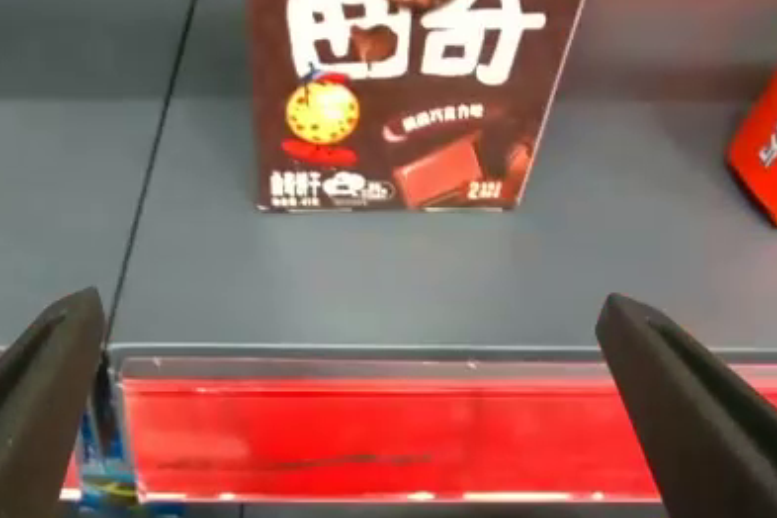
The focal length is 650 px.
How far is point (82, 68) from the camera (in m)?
0.278
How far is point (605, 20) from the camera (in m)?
0.301
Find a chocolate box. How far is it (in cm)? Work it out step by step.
Position in the image: (406, 64)
Opposite edges: (254, 93), (552, 93)
Apparent span = 552 − 254 = 298 px
Physical span ≈ 8.7 cm
Depth = focal length × physical span ÷ apparent span = 650 × 8.7 ÷ 298 = 19.0 cm
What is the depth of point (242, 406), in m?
0.187
